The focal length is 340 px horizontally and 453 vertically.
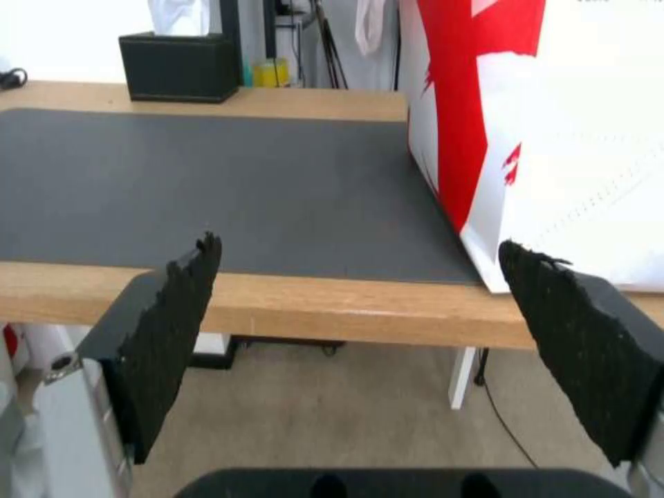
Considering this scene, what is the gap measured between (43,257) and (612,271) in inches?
18.68

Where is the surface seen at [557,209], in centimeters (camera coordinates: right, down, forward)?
(15.4, -2.2, 22.7)

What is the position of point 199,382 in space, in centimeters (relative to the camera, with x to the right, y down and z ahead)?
(-50.6, 37.4, 127.9)

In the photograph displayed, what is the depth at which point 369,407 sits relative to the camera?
1.23m

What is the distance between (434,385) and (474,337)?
1.15m

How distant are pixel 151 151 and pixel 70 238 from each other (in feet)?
0.65

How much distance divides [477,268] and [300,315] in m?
0.14

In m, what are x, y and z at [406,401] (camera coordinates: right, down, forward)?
(0.276, 0.418, 1.243)

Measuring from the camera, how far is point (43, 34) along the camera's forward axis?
829 millimetres

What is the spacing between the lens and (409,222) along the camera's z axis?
343 mm

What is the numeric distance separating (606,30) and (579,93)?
26 millimetres

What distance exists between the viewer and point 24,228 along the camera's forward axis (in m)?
0.34

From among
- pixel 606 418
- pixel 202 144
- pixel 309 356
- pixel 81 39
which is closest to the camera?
pixel 606 418

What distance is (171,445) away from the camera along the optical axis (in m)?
1.11

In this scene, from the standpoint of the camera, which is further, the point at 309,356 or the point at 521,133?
the point at 309,356

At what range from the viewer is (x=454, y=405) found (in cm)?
123.7

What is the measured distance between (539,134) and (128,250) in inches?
13.61

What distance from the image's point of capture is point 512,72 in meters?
0.20

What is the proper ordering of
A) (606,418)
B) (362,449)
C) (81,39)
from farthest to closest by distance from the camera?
(362,449)
(81,39)
(606,418)

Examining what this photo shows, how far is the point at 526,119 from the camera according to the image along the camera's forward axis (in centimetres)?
20.8

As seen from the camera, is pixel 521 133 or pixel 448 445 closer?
pixel 521 133

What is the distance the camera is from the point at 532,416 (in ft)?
3.92

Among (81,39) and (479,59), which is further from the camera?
(81,39)
